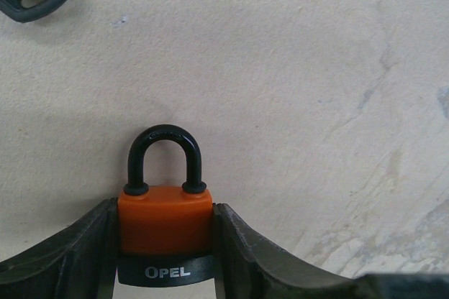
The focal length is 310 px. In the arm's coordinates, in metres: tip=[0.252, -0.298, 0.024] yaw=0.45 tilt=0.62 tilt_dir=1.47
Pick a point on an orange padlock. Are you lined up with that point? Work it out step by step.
Orange padlock: pixel (164, 212)
Spot straight below the gripper: (166, 208)
Gap right in the picture ≈ -0.005 m
Gap up in the picture ≈ 0.005 m
Picture right, in the arm's axes = (cos(yaw), sin(yaw)) = (cos(0.45), sin(0.45)) = (0.900, 0.435)
Picture up, in the arm's axes = (-sin(yaw), cos(yaw)) = (-0.435, 0.900)
Move = gap right × picture right + gap up × picture up = -0.005 × (0.900, 0.435) + 0.005 × (-0.435, 0.900) = (-0.007, 0.002) m
Target = tip + move = (0.252, -0.298) + (-0.007, 0.002) = (0.245, -0.296) m
Distance to move = √((-0.007)² + 0.002²) = 0.007 m
Lined up (within 0.02 m)? 0.007 < 0.02, so yes
